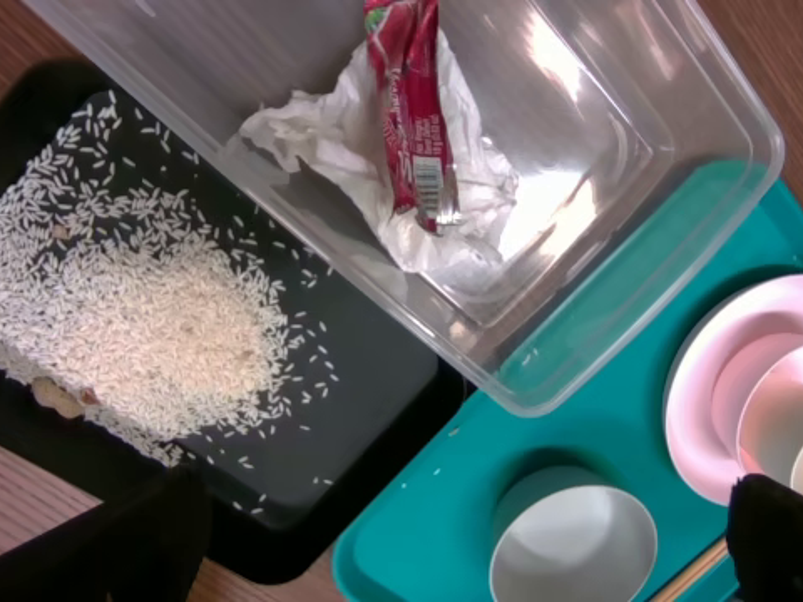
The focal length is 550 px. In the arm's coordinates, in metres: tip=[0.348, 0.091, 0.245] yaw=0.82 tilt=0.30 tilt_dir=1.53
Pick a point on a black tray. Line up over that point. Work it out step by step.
Black tray: at (375, 425)
Going straight down, the gripper lands at: (391, 288)
Offset right in the picture: about -0.006 m
Offset up in the picture: about -0.115 m
Picture right, in the arm's axes = (cos(yaw), sin(yaw)) = (cos(0.82), sin(0.82)) = (0.682, 0.731)
Picture up, in the arm's axes = (-sin(yaw), cos(yaw)) = (-0.731, 0.682)
Move = offset right * picture right + offset up * picture up = -0.006 * (0.682, 0.731) + (-0.115) * (-0.731, 0.682) = (0.080, -0.083) m
Target = tip + move = (0.348, 0.091) + (0.080, -0.083) = (0.428, 0.008) m
Length of the move = sqrt(0.080^2 + (-0.083)^2) = 0.115 m
Lined up before the move (within 0.02 m)? 0.115 >= 0.02, so no
